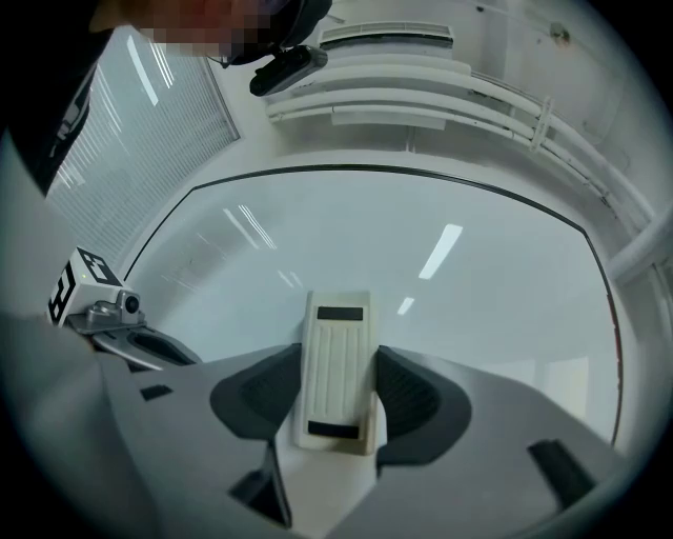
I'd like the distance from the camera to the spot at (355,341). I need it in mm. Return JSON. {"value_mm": 95}
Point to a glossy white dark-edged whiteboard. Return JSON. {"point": [443, 274]}
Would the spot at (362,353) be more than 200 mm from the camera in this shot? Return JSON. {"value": false}
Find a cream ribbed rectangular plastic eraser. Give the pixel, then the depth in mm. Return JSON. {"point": [339, 359], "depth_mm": 92}
